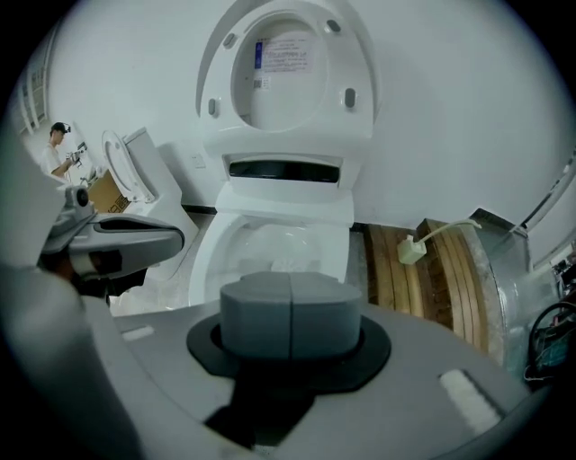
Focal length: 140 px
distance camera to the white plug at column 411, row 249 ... 49.7 cm
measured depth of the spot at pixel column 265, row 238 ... 49.5 cm
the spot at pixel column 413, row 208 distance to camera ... 57.7 cm
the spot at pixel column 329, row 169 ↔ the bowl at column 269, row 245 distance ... 33.3 cm
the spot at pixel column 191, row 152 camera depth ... 55.1 cm
